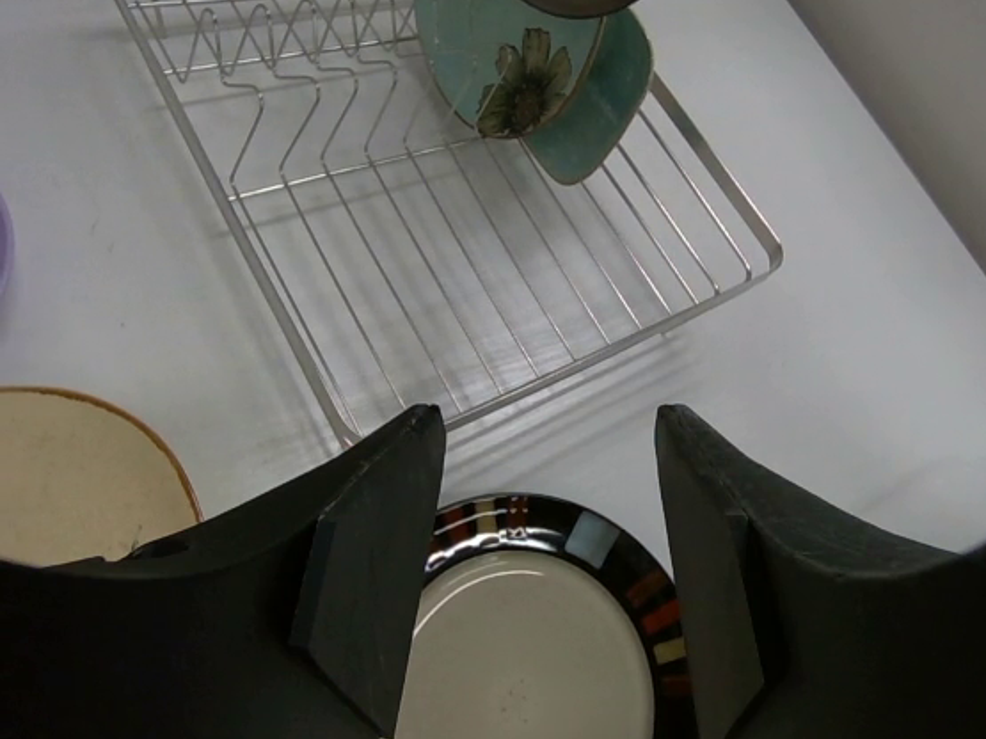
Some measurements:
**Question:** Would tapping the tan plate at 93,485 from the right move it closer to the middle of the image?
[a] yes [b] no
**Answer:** b

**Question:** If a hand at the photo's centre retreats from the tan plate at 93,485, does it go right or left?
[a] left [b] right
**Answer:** b

